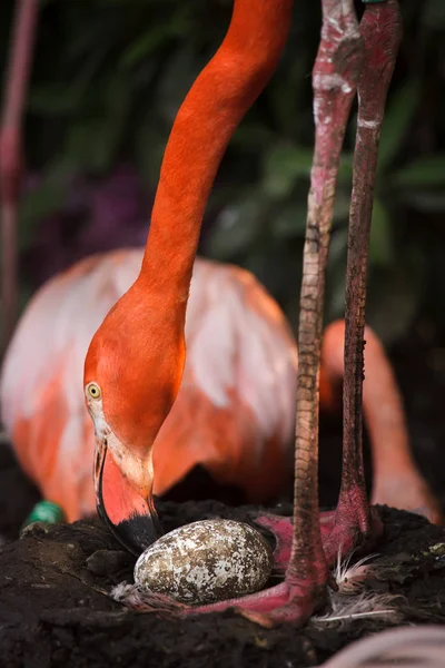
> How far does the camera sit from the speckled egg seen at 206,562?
About 39.7 inches.
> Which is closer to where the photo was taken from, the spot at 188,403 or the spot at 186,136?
The spot at 186,136.
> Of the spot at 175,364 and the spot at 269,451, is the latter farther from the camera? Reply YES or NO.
YES.
